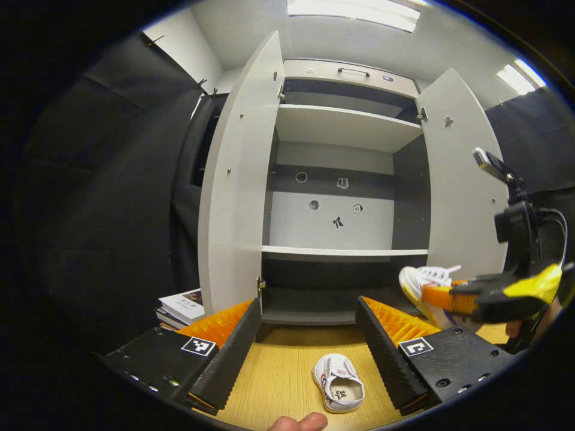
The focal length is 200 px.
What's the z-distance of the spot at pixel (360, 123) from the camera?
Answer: 49.8 cm
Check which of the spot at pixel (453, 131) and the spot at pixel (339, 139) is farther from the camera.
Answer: the spot at pixel (339, 139)
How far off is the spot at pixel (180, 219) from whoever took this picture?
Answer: 86.6 cm
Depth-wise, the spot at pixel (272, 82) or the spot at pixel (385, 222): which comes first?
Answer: the spot at pixel (272, 82)
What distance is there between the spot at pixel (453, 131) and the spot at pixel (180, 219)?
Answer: 112.8 cm
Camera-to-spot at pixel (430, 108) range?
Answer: 36.0 cm
